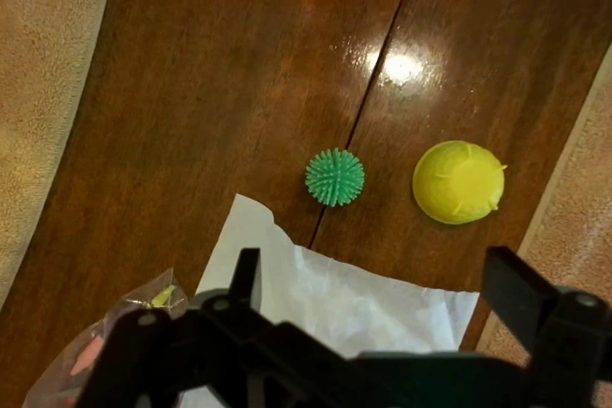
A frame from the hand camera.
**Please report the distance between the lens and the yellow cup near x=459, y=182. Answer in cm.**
Roughly 25.7 cm.

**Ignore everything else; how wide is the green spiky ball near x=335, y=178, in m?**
Roughly 0.038 m.

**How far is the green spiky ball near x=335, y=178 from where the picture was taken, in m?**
Roughly 0.262 m.

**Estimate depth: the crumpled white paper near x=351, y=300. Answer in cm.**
Roughly 26.9 cm.

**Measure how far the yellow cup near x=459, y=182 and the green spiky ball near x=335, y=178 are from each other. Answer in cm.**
Roughly 7.7 cm.

